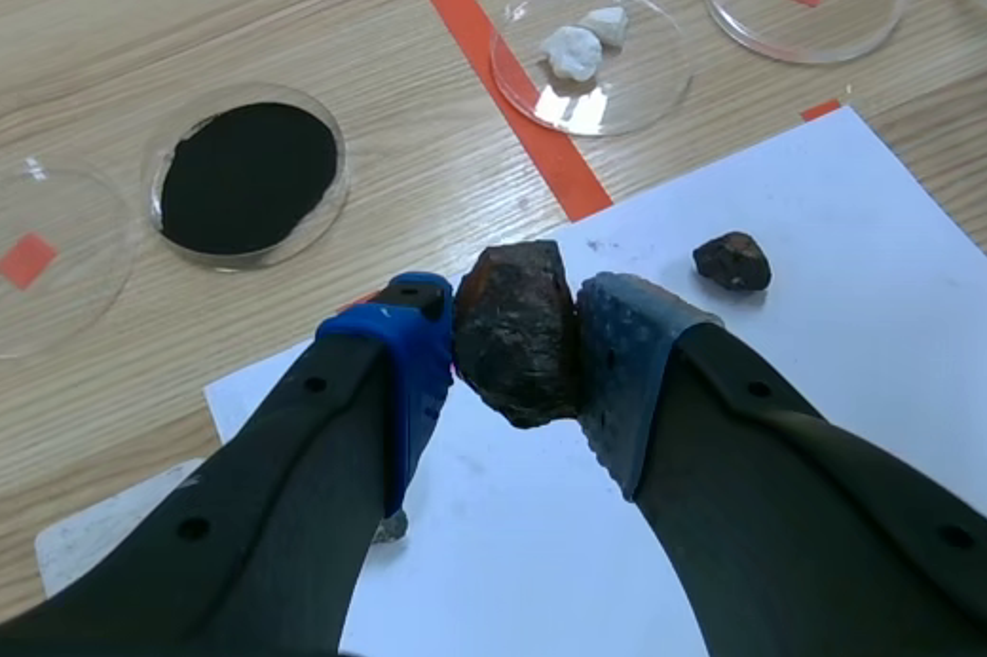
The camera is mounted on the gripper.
| larger camera distance the dark brown mineral at (519, 306) or the smaller dark mineral at (729, 259) | The smaller dark mineral. |
| the dark brown mineral at (519, 306) span | 34 millimetres. |
| Euclidean distance the dark brown mineral at (519, 306) to the smaller dark mineral at (729, 259) | 170 millimetres. |
| the dark brown mineral at (519, 306) width (real) | 23 millimetres. |
